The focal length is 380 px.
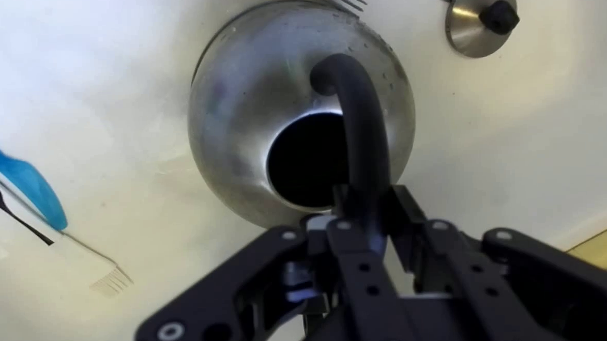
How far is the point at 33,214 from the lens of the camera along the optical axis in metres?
0.346

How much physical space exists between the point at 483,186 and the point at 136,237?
1.317ft

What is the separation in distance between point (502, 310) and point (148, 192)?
13.78 inches

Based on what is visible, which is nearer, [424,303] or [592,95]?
[424,303]

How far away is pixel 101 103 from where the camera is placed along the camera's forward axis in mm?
327

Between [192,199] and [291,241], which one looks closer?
[291,241]

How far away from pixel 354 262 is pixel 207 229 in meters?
0.329

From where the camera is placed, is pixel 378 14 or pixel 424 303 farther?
pixel 378 14

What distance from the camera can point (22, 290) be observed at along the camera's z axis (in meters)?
0.367

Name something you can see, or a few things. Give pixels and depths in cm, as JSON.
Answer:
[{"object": "teapot", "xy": [245, 113], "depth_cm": 24.4}]

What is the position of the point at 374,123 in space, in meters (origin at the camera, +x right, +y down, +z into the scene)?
(0.031, -0.020, 0.165)

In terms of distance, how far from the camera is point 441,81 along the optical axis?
405 millimetres

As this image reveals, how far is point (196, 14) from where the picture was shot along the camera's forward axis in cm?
31.7

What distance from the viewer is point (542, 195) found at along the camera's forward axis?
0.495 metres

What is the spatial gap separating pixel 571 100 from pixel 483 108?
0.113 meters

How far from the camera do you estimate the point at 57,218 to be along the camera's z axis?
1.164ft

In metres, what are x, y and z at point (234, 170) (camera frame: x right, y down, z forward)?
(-0.047, 0.000, 0.259)

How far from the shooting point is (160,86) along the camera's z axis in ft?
1.097
